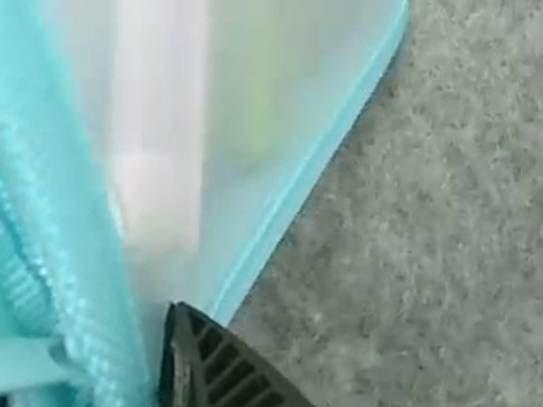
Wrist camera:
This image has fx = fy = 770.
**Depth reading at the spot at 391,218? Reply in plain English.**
About 0.261 m.

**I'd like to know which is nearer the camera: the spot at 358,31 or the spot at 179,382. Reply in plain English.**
The spot at 179,382 is closer to the camera.

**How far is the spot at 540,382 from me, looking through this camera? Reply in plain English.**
Roughly 0.273 m from the viewpoint.

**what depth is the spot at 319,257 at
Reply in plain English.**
Around 0.252 m.

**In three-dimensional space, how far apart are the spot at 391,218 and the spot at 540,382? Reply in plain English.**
Just about 0.076 m.

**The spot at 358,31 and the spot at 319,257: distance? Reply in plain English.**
They're about 0.075 m apart.

